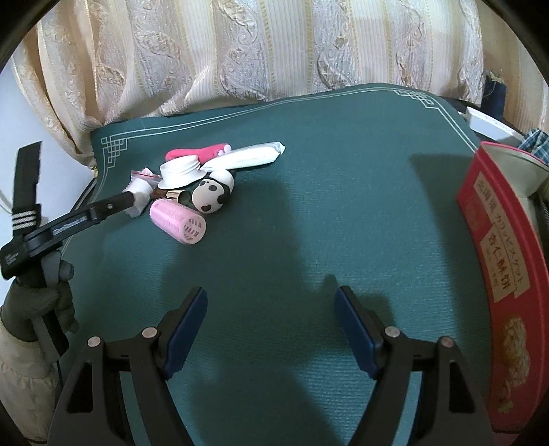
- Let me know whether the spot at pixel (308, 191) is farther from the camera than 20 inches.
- no
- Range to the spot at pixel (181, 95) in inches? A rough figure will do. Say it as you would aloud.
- thirteen inches
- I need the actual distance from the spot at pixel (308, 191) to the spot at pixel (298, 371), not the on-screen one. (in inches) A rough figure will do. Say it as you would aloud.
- six inches
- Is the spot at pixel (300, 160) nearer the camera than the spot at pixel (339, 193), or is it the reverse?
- the spot at pixel (339, 193)
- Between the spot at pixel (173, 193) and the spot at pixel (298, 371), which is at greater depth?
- the spot at pixel (173, 193)
